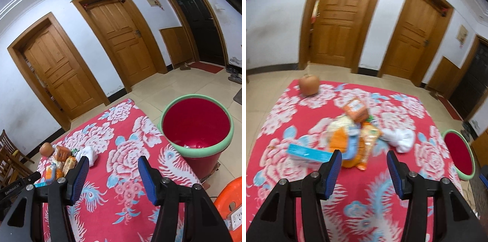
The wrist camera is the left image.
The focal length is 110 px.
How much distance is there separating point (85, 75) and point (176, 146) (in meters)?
1.95

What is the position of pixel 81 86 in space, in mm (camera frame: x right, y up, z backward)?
(-702, 633, -1937)

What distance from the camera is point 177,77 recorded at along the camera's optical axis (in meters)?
1.71

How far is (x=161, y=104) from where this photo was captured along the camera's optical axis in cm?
133.8

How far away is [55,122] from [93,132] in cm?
176.5

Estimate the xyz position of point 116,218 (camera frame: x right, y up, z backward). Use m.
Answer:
(-0.005, -0.185, -0.158)

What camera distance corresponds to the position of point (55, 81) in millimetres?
1780

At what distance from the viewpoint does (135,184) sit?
0.21 metres

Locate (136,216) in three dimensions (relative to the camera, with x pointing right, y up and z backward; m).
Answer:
(0.032, -0.168, -0.151)

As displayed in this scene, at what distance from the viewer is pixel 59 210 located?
0.04 metres

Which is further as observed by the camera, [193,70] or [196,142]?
[193,70]

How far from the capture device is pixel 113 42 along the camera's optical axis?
67.30 inches

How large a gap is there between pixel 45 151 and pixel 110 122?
328 millimetres

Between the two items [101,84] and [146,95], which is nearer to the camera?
[146,95]

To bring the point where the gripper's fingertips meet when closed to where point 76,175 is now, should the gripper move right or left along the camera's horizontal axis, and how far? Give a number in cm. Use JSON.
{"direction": "left", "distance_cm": 2.9}

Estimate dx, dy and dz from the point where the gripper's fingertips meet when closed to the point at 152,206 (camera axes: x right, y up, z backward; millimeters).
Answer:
(67, -103, -30)

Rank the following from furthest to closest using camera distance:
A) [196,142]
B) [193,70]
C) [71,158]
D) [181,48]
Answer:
1. [181,48]
2. [193,70]
3. [196,142]
4. [71,158]

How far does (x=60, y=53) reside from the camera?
1532mm

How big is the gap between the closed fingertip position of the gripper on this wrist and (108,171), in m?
0.16

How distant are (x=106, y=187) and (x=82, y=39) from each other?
6.259 ft

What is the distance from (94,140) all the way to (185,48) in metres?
2.69

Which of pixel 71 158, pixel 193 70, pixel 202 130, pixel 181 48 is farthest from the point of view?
pixel 181 48

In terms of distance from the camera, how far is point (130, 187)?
8.08 inches

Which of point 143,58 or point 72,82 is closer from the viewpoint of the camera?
point 72,82

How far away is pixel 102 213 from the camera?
0.17m

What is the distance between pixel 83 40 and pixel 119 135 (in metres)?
1.76

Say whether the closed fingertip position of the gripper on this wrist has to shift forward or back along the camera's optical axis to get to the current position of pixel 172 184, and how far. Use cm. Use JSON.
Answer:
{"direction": "back", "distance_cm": 5.6}
